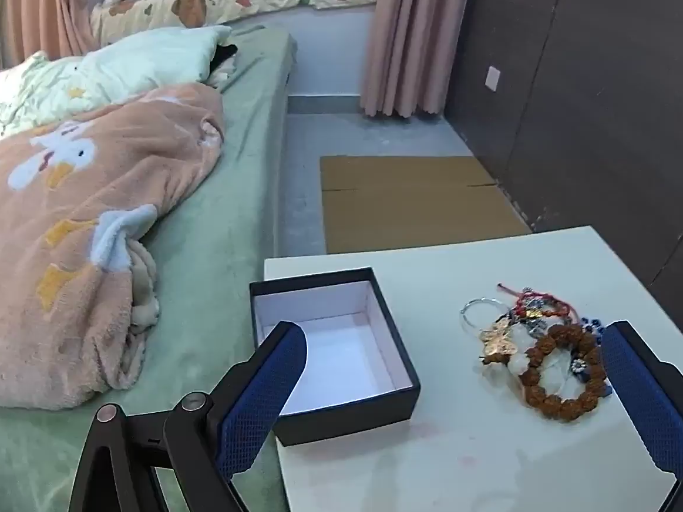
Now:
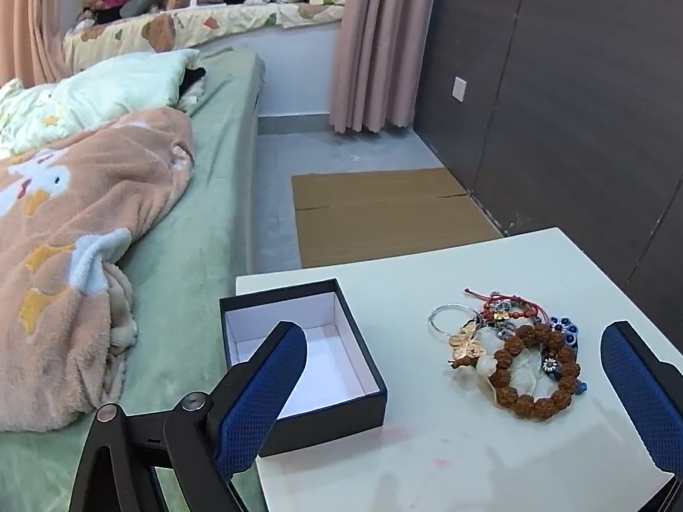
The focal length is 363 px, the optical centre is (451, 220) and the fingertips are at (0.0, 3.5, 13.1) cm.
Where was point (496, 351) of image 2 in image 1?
[527, 350]
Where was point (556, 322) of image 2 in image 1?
[587, 322]
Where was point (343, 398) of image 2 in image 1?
[373, 392]
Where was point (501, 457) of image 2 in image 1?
[528, 456]
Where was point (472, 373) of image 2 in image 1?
[502, 370]
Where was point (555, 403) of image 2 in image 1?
[582, 404]
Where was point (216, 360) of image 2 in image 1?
[242, 346]
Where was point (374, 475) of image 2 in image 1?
[400, 469]
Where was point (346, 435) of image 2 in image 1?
[373, 427]
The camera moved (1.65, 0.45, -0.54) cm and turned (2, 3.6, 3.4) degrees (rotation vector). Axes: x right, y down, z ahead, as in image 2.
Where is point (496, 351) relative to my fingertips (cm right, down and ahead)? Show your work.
In image 1: (527, 350)
Lens distortion: too large to triangulate
Depth by eye ≈ 30.7 cm
Right of the camera ≈ 3.9 cm
Down from the camera ≈ 11.8 cm
From the fingertips = (right, down, depth) - fingertips = (3.9, 11.8, 30.7) - (0.0, 3.5, 13.1) = (3.9, 8.3, 17.6) cm
Is that point where the fingertips would close? no
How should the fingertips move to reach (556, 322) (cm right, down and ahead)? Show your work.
In image 1: (587, 322)
Lens distortion: too large to triangulate
Depth by eye ≈ 36.1 cm
Right of the camera ≈ 11.0 cm
Down from the camera ≈ 10.8 cm
From the fingertips = (right, down, depth) - fingertips = (11.0, 10.8, 36.1) - (0.0, 3.5, 13.1) = (11.0, 7.3, 23.0) cm
Is that point where the fingertips would close? no
